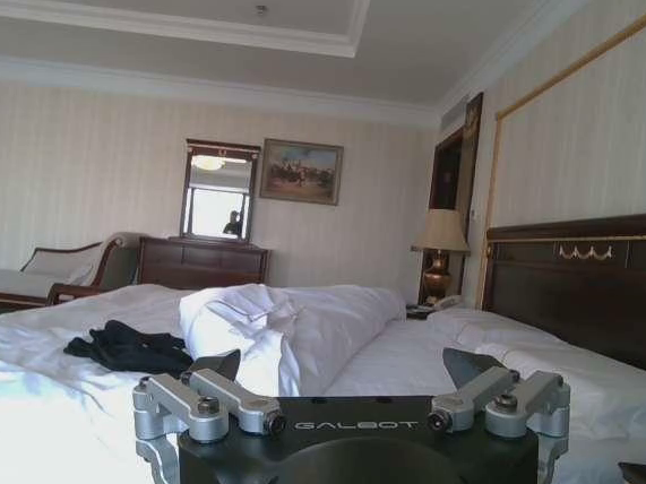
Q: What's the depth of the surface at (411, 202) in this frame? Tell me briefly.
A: From the lens, the surface at (411, 202) is about 439.4 cm away.
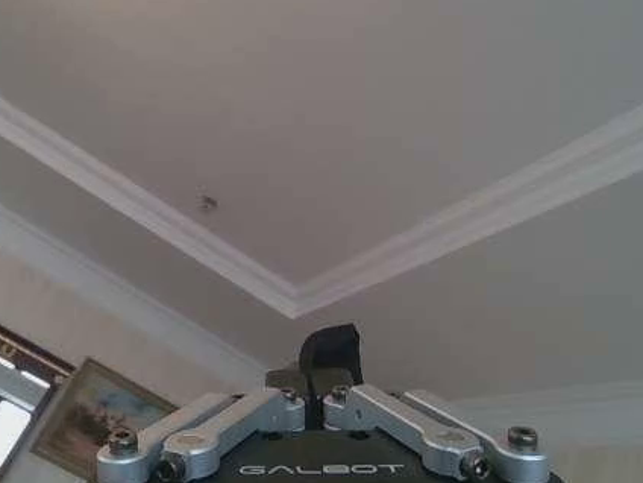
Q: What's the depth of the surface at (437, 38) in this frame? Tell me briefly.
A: From the lens, the surface at (437, 38) is about 150.4 cm away.
